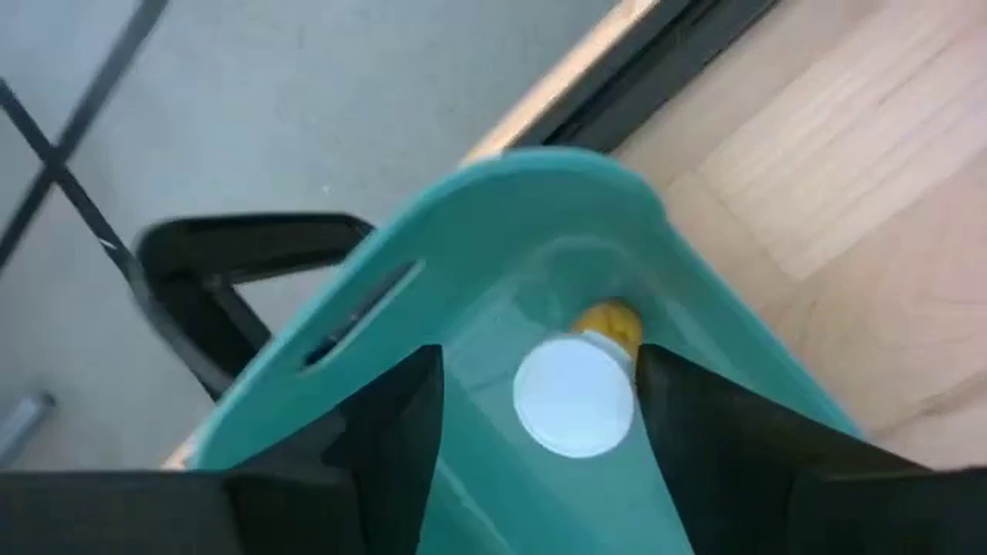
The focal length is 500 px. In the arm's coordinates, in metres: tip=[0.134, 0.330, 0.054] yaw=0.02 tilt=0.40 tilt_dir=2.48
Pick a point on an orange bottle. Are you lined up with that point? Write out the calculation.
Orange bottle: at (579, 392)
Going straight down, the gripper lands at: (543, 368)
Error right in the picture ≈ 0.009 m
Error up in the picture ≈ -0.002 m
Picture right, in the arm's axes = (cos(yaw), sin(yaw)) = (cos(0.02), sin(0.02)) = (1.000, 0.020)
Picture up, in the arm's axes = (-sin(yaw), cos(yaw)) = (-0.020, 1.000)
Move = error right × picture right + error up × picture up = 0.009 × (1.000, 0.020) + (-0.002) × (-0.020, 1.000) = (0.009, -0.002) m
Target = tip + move = (0.134, 0.330) + (0.009, -0.002) = (0.143, 0.328) m
Length of the move = √(0.009² + (-0.002)²) = 0.009 m
Lined up (within 0.02 m)? 0.009 < 0.02, so yes
